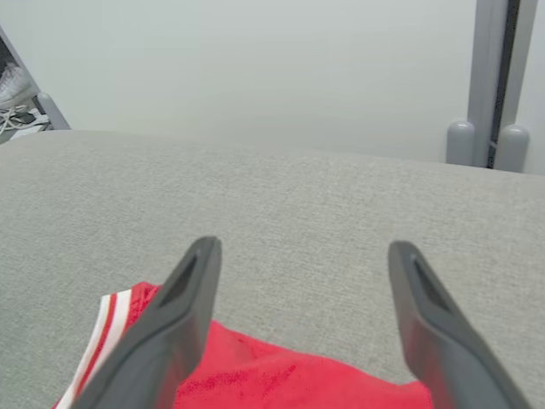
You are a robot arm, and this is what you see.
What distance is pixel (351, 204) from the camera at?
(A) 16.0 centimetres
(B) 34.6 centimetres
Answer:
(B) 34.6 centimetres
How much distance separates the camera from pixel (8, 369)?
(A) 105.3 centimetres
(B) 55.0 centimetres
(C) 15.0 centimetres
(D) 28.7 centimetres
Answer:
(D) 28.7 centimetres
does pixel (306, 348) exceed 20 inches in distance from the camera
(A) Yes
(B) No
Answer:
(B) No
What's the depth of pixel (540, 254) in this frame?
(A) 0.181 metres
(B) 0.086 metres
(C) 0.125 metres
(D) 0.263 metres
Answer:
(D) 0.263 metres
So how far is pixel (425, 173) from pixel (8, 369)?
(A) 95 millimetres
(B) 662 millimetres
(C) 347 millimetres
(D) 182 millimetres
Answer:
(C) 347 millimetres
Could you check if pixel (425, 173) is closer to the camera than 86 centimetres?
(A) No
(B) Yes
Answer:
(B) Yes
